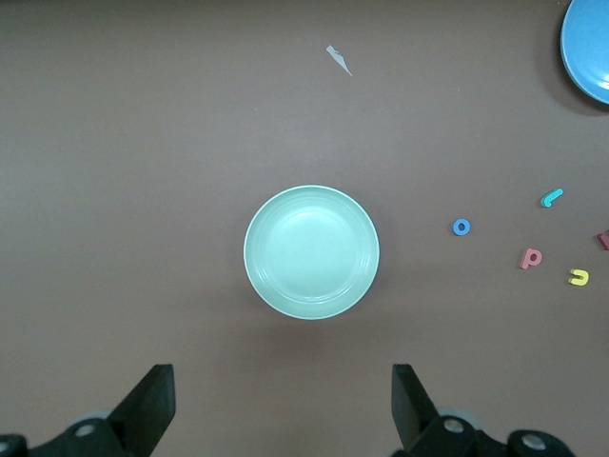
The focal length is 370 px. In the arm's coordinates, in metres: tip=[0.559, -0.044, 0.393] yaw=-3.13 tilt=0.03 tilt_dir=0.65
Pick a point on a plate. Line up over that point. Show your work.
Plate: at (311, 240)
Spot straight below the gripper: (307, 245)
Offset right in the image ~ 0.006 m
Offset up in the image ~ 0.008 m
Image right, in the arm's axes = (cos(yaw), sin(yaw)) = (cos(-3.13), sin(-3.13)) = (-1.000, -0.012)
Image up, in the arm's axes = (-sin(yaw), cos(yaw)) = (0.012, -1.000)
Move = offset right * image right + offset up * image up = 0.006 * (-1.000, -0.012) + 0.008 * (0.012, -1.000) = (-0.006, -0.008) m
Target = tip + move = (0.559, -0.044) + (-0.006, -0.008) = (0.553, -0.052) m
Distance to move = sqrt((-0.006)**2 + (-0.008)**2) = 0.010 m
Lined up to begin with (within 0.02 m)? 0.010 < 0.02, so yes
